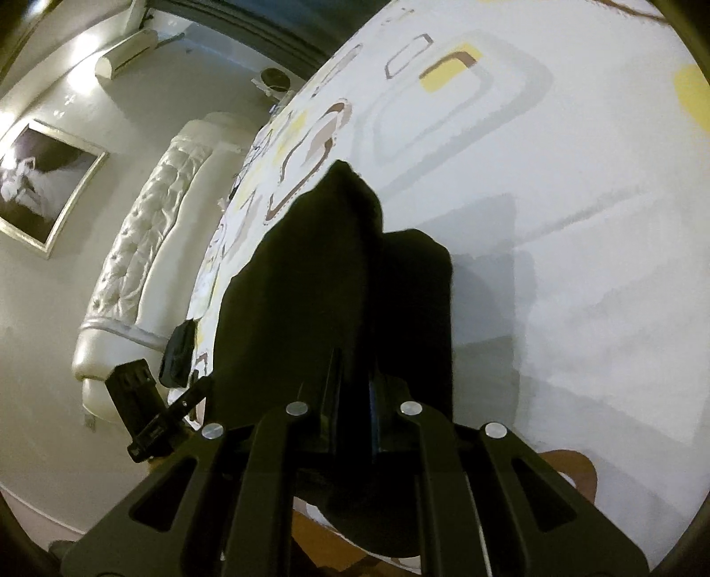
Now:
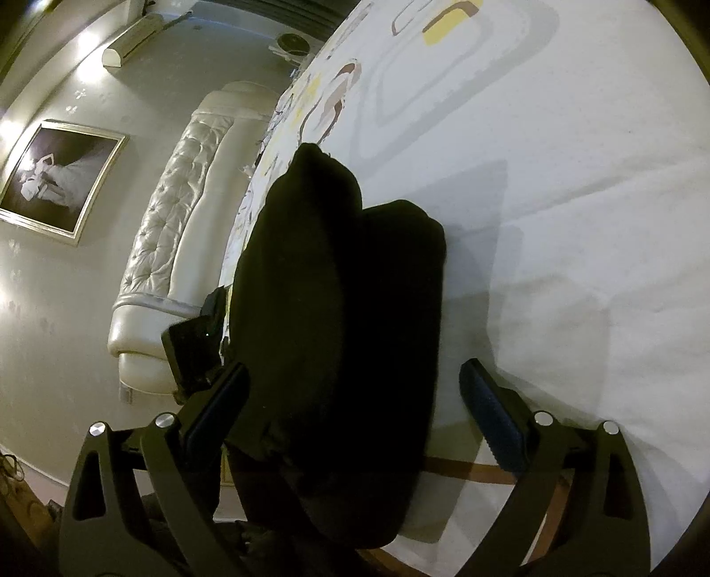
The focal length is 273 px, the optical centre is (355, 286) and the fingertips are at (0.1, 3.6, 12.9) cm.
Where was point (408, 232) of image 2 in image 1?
[422, 258]
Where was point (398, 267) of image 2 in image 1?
[409, 289]
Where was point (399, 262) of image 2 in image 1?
[410, 284]
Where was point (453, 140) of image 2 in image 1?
[456, 179]
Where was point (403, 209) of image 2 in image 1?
[416, 236]
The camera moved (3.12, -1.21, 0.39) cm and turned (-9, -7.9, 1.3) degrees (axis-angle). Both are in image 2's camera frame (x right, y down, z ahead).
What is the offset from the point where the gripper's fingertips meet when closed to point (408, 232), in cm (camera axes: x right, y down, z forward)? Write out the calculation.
Same point in image 1: (422, 258)
Lens distortion: small
Without the rotation = (422, 258) rotated by (9, 7.9, -1.3) degrees = (465, 209)
Disparity in x = 465 − 408 = 57 px
Pixels from centre = 465 − 355 = 110 px
Depth = (focal length × move right − pixels from centre × move ahead) / disparity = (273 × 3.12 − 110 × 0.39) / 57 = (851.76 − 42.9) / 57 = 808.86 / 57 = 14.2 cm
Right of the camera = (x − centre x) × depth / focal length = (408 − 355) × 14.2 / 273 = 2.8 cm
Down from the camera = (y − centre y) × depth / focal length = (232 − 286) × 14.2 / 273 = -2.8 cm
From the fingertips = (right, down, depth) − fingertips = (2.8, -2.8, 14.2) − (0.1, 3.6, 12.9) = (2.7, -6.4, 1.3) cm
Would closing now pinch that exact spot? no
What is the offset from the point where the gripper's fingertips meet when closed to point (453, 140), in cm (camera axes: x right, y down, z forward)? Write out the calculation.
Same point in image 1: (456, 179)
Lens distortion: noticeable, but triangulation still works here
Without the rotation = (456, 179) rotated by (9, 7.9, -1.3) degrees = (509, 113)
Disparity in x = 509 − 453 = 56 px
Pixels from centre = 509 − 355 = 154 px
Depth = (focal length × move right − pixels from centre × move ahead) / disparity = (273 × 3.12 − 154 × 0.39) / 56 = (851.76 − 60.06) / 56 = 791.7 / 56 = 14.1 cm
Right of the camera ≈ 5.9 cm
Down from the camera ≈ -8.8 cm
From the fingertips = (right, down, depth) − fingertips = (5.9, -8.8, 14.1) − (0.1, 3.6, 12.9) = (5.8, -12.4, 1.2) cm
Would closing now pinch that exact spot? no
